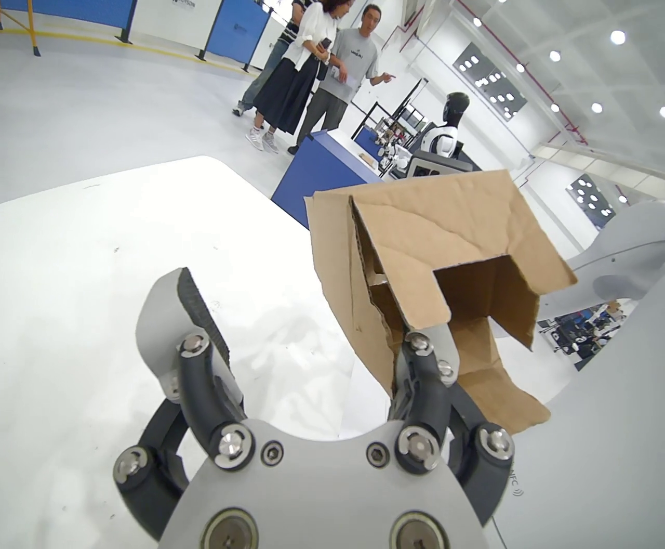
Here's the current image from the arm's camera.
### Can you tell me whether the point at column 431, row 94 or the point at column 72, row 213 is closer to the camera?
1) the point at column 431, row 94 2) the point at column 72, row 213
2

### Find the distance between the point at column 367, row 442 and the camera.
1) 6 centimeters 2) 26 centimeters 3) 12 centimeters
1

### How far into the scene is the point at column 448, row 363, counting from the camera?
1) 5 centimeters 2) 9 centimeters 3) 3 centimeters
2

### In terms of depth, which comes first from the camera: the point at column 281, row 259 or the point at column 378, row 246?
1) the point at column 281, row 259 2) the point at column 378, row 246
2

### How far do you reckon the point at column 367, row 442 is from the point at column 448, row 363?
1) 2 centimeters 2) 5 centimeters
2

